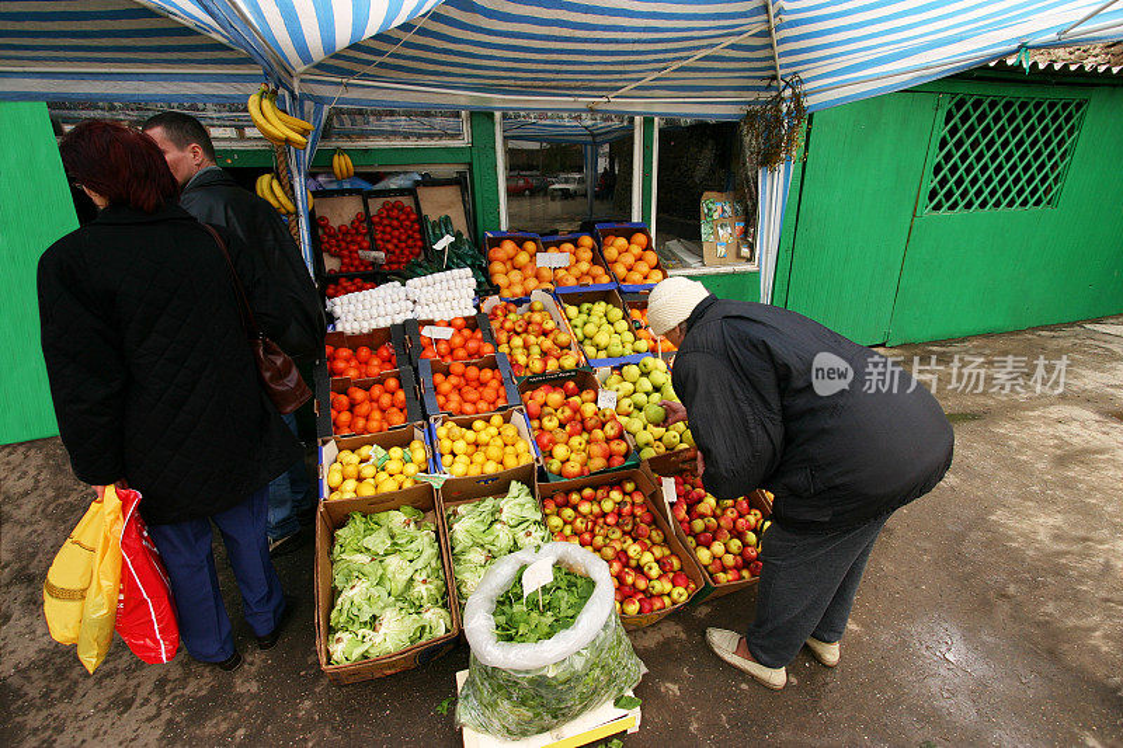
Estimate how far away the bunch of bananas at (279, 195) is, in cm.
361.3
